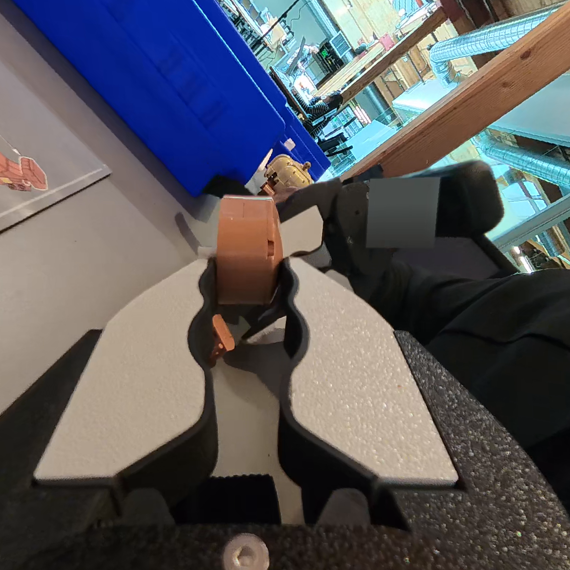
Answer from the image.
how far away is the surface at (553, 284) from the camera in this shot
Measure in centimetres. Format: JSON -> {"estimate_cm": 39.2}
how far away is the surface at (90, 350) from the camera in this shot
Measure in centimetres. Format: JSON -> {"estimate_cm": 8.2}
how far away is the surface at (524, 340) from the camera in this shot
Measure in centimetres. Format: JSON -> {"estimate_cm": 35.2}
